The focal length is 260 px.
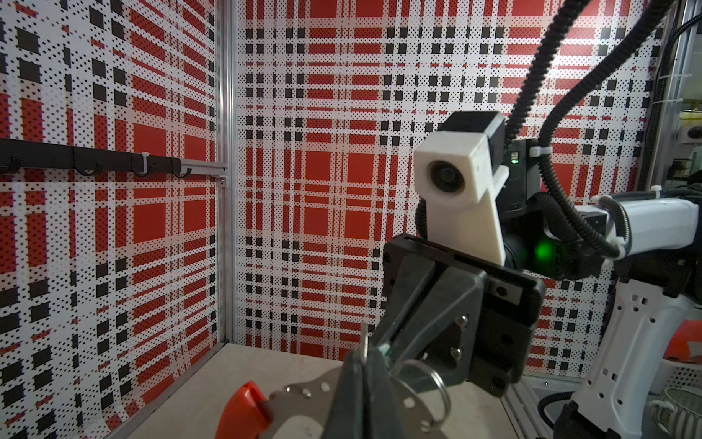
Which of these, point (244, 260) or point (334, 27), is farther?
point (244, 260)

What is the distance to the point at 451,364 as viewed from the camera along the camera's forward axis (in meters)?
0.150

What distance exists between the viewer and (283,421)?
110 mm

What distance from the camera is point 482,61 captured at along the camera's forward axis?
0.591 metres

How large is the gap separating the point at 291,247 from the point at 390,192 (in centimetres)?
31.3

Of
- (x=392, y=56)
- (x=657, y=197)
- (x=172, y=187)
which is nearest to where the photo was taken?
(x=657, y=197)

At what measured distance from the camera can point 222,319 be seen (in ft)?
2.537

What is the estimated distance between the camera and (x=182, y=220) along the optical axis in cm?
62.0

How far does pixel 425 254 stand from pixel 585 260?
6.24 inches

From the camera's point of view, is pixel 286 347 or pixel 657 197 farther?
pixel 286 347

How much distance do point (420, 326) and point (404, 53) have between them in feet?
2.154

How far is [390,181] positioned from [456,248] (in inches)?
19.90

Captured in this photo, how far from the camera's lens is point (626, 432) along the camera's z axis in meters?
0.315

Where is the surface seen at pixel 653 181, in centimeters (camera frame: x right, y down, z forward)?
(67.0, -7.9, 53.7)

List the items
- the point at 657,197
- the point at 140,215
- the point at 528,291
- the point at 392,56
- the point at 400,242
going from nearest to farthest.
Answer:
the point at 528,291, the point at 400,242, the point at 657,197, the point at 140,215, the point at 392,56

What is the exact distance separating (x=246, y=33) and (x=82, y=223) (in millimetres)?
540

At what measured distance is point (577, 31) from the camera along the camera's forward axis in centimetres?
55.1

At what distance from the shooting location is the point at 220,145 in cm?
70.3

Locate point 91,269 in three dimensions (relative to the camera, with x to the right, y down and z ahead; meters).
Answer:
(-0.434, 0.078, 0.455)

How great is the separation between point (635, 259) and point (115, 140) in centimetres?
80.4

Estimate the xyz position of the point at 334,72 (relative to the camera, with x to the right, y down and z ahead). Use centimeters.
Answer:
(-3.9, -34.6, 65.3)

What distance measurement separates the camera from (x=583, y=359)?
0.637m

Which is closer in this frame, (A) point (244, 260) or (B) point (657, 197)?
(B) point (657, 197)
